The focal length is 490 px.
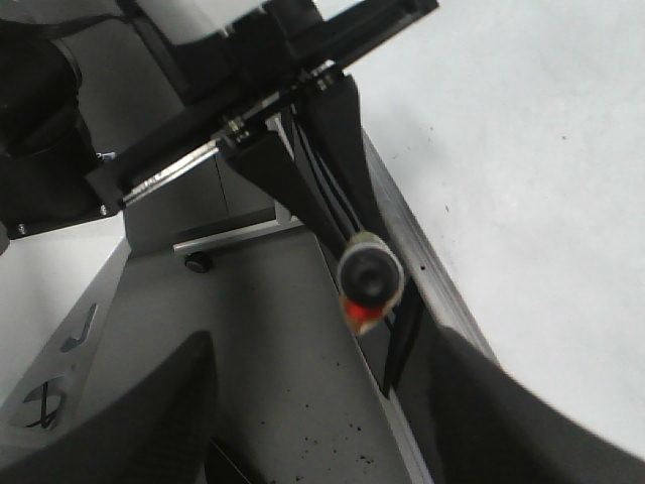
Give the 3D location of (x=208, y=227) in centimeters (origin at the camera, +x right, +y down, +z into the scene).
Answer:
(-33.0, -1.1, 137.4)

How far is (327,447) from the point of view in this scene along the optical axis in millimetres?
1085

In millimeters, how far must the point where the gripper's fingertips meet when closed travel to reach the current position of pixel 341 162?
100

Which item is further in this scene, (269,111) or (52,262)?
(52,262)

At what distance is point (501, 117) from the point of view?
29.9 cm

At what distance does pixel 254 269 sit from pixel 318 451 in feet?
1.639

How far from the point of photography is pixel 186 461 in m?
0.090

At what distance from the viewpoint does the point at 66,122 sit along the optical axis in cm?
37.3

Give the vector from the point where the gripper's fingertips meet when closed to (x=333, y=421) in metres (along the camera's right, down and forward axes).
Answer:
(0.014, 0.393, 0.989)

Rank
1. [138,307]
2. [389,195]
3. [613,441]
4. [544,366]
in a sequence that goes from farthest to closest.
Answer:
[138,307], [389,195], [544,366], [613,441]

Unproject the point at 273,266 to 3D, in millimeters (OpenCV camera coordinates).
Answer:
(-145, 96, 1345)

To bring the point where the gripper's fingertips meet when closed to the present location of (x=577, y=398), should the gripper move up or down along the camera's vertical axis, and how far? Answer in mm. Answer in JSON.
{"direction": "down", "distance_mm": 48}

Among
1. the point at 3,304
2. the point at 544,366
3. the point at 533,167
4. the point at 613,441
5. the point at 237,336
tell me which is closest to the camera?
the point at 613,441

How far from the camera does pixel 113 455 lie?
65mm

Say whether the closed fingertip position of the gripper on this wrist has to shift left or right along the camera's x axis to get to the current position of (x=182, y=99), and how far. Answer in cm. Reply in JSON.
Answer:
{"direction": "left", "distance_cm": 5.5}

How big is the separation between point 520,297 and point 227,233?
1178 mm

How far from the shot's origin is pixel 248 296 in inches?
52.46

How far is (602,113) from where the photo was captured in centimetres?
25.8

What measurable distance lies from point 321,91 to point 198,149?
0.055 m

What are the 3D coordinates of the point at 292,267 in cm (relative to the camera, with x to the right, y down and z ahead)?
(-9.1, 9.7, 132.4)

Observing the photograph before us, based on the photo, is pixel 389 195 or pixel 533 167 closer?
pixel 533 167

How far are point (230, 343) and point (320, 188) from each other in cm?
115.5

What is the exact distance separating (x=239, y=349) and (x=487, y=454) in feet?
4.103

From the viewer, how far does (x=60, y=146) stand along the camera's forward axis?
37.9 cm

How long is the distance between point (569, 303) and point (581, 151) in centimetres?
7.9

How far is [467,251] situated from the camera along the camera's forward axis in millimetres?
293

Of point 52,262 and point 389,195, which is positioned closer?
point 389,195
